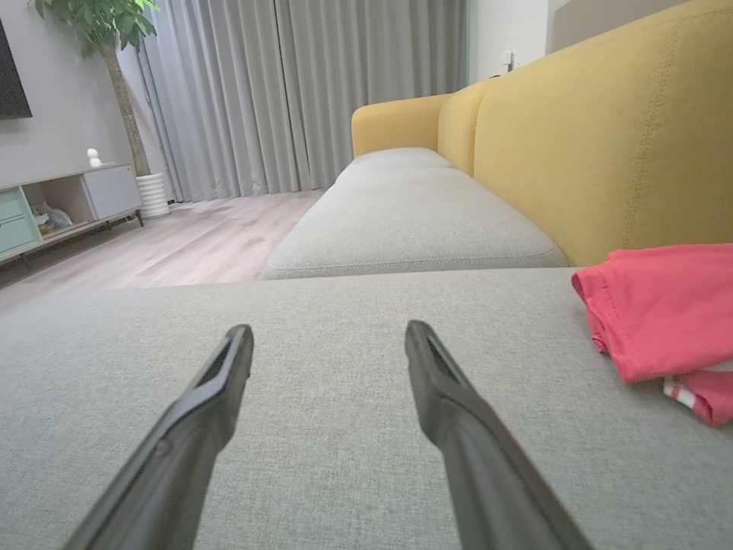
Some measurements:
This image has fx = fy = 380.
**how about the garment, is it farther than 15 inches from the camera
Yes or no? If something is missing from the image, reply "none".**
no

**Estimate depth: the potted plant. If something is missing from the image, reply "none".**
103.3 inches

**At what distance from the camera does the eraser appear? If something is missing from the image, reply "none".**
none

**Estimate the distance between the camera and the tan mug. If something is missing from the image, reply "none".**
none

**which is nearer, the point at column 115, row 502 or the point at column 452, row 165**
the point at column 115, row 502

